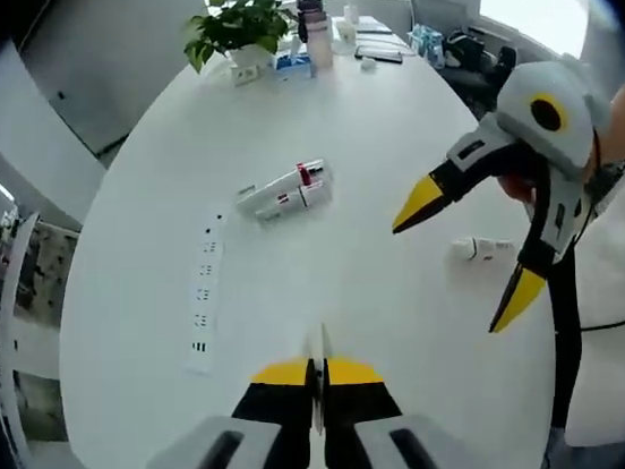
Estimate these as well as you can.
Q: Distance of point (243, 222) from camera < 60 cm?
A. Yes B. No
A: A
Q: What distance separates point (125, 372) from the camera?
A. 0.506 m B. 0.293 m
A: B
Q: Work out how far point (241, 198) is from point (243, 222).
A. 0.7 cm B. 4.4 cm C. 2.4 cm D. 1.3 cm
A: B
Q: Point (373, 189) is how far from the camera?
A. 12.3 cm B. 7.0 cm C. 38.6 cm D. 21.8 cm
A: C
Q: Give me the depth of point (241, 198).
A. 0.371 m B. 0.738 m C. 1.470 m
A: A
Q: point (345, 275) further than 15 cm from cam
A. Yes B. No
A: A
